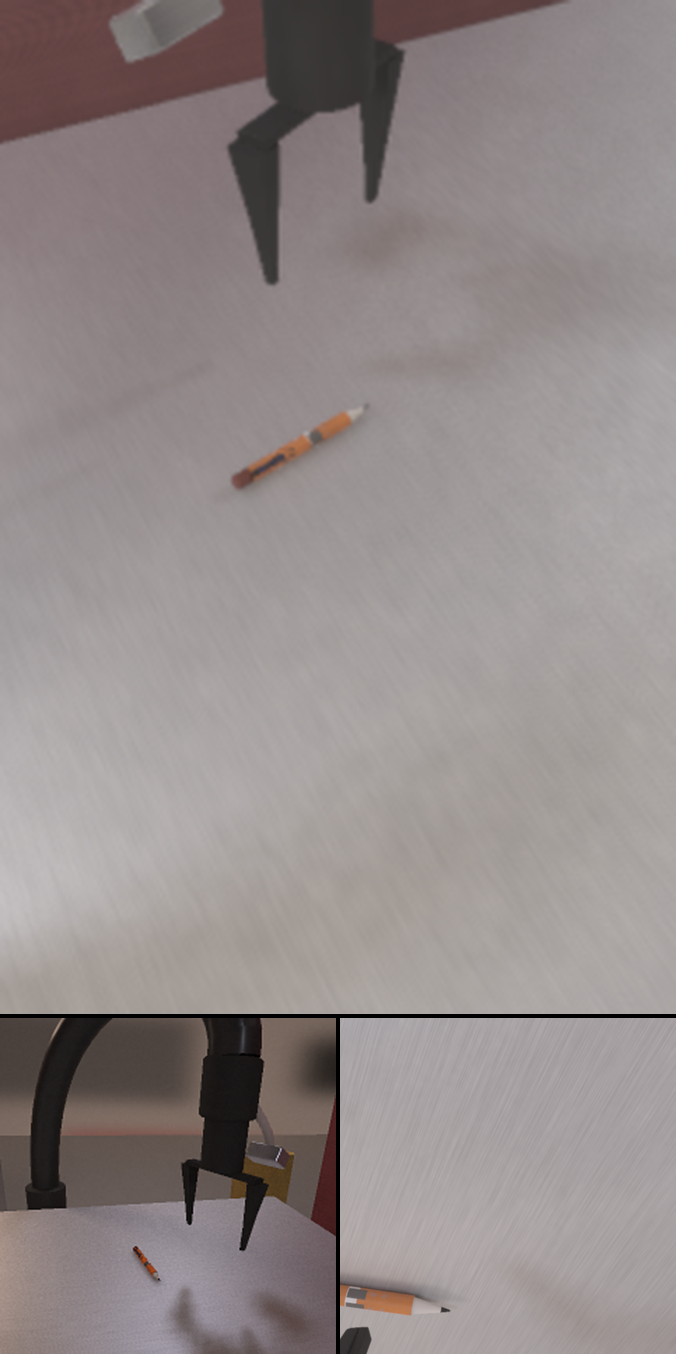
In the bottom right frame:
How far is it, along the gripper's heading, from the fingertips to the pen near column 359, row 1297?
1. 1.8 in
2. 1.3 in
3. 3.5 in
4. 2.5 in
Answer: 4
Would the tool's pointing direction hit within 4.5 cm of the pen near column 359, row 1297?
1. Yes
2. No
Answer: 2
